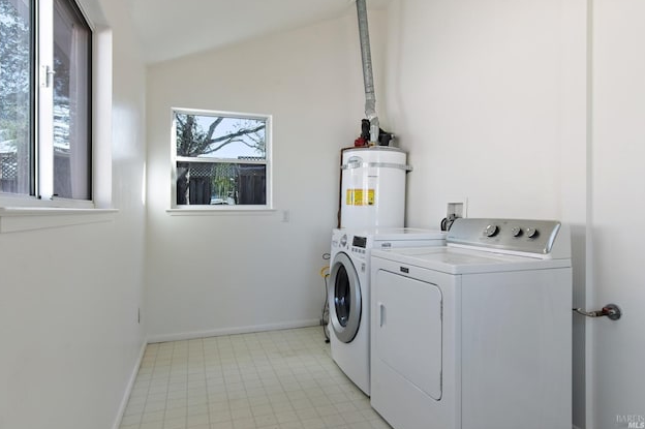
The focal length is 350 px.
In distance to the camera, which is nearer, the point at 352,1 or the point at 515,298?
the point at 515,298

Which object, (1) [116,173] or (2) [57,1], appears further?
(1) [116,173]

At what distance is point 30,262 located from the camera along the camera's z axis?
0.88m

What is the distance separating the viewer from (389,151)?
3.04 m

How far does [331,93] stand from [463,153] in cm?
158

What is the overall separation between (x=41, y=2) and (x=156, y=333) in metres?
2.64

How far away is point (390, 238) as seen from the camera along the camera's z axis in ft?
7.12

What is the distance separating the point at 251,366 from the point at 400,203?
1.81m

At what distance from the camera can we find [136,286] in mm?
2575

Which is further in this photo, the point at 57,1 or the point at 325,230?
the point at 325,230

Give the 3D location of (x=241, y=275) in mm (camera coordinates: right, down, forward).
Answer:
(-768, 577, 3336)

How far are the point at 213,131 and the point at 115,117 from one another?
1558 mm

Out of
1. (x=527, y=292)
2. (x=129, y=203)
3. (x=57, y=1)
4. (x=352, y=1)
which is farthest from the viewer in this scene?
(x=352, y=1)

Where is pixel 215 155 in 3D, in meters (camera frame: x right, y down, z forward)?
(-1.01, -0.55, 3.32)

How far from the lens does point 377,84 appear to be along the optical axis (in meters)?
3.66

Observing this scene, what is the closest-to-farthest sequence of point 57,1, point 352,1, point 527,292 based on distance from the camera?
1. point 57,1
2. point 527,292
3. point 352,1

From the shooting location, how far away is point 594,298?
1.72 metres

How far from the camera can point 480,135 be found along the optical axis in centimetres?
242

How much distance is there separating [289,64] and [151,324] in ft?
8.93

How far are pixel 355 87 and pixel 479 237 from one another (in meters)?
2.23

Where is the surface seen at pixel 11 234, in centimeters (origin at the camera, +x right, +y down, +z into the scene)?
(-69, 4, 78)

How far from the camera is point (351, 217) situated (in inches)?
122

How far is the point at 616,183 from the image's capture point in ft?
5.38
